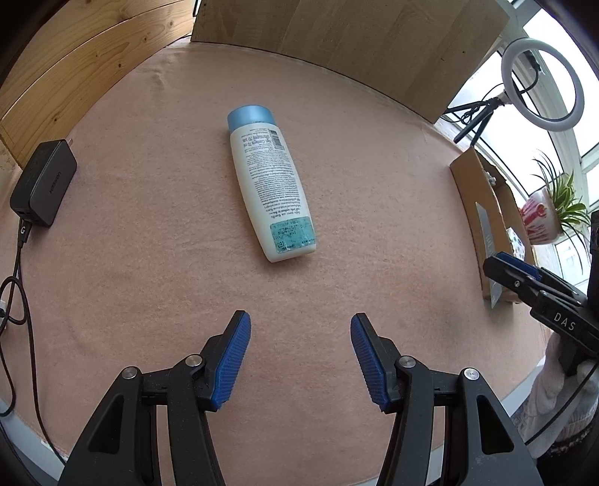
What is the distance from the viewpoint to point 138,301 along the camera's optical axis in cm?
11.9

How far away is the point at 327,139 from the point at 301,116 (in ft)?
0.145

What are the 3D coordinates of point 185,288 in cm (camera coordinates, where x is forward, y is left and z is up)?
(13.4, 7.4, -2.1)

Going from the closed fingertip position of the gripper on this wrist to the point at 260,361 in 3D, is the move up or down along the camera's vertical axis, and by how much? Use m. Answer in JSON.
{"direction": "down", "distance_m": 0.034}

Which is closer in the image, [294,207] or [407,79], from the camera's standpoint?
[294,207]

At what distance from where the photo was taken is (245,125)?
164 mm

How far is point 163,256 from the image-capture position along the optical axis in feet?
0.444

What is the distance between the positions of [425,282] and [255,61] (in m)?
0.392

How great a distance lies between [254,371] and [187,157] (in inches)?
6.85

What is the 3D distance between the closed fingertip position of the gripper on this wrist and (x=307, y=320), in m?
0.027

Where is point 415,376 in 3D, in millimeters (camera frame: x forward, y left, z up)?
(65, -40, -42)

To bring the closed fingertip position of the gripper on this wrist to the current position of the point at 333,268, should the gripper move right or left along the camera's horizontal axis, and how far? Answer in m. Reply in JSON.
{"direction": "right", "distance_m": 0.026}

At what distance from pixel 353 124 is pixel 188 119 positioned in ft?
0.670

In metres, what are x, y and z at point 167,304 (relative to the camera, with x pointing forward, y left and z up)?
(0.126, 0.085, -0.032)

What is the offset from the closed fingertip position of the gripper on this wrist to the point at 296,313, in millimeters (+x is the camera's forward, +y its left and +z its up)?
(24, 3, -5)

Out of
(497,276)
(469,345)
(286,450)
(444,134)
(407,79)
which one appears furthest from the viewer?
(444,134)

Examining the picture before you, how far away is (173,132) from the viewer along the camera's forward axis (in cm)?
17.0

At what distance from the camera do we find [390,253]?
0.669 feet

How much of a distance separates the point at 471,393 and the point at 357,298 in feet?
0.412

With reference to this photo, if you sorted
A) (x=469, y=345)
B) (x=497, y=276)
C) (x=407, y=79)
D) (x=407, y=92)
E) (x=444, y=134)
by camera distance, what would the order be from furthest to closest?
(x=444, y=134) > (x=407, y=92) > (x=407, y=79) > (x=469, y=345) > (x=497, y=276)

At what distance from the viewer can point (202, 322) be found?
0.131m

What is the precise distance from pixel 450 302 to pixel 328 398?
0.172m

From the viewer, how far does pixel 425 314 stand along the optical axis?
0.641 feet

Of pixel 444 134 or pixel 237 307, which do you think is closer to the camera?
pixel 237 307

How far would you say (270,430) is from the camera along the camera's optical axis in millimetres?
119

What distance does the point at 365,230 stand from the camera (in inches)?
7.99
